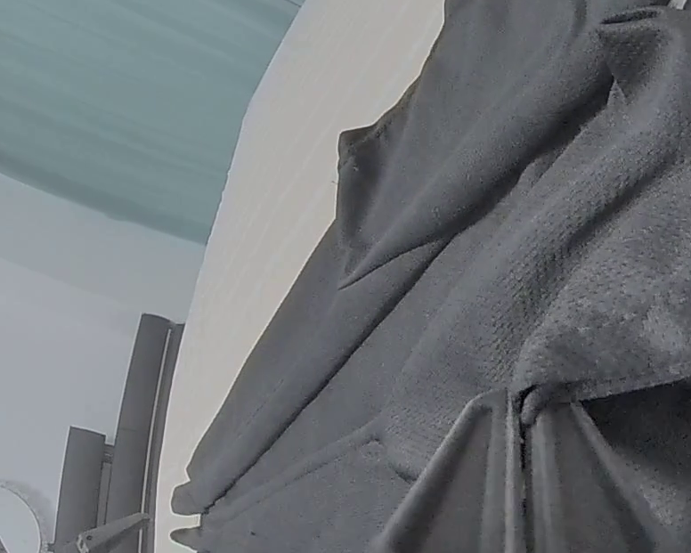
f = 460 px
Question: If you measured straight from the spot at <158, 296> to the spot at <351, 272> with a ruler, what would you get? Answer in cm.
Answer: 247.5 centimetres.

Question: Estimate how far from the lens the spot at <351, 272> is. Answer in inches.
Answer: 9.0 inches.

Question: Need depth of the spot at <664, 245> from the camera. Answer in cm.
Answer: 7.3 centimetres.

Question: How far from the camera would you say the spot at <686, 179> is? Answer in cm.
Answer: 7.1 centimetres.

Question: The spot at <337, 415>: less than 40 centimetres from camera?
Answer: Yes.

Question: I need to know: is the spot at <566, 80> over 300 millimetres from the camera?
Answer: No.

